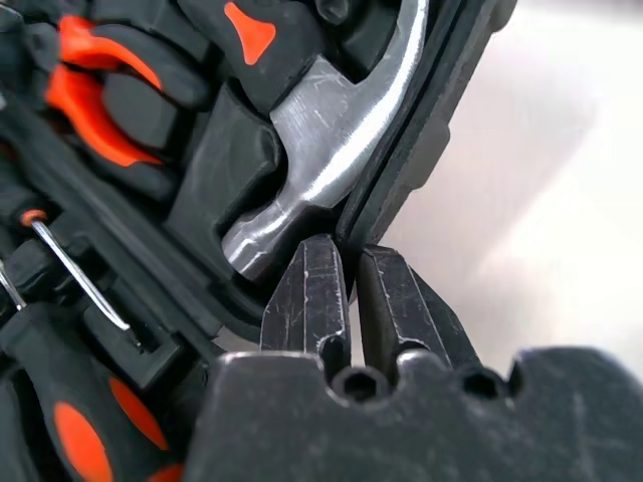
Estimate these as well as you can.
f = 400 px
Check: the point at (98,34) nearer than 30 centimeters to camera?
Yes.
Please give distance of the point at (371,106) from the point at (453,107).
Approx. 2.1 centimeters.
Compare the point at (296,111) with the point at (291,281): which one is closer to the camera?
The point at (291,281).
How far off is the point at (622,463) from whoever took this picture?
Approx. 4.0 centimeters.
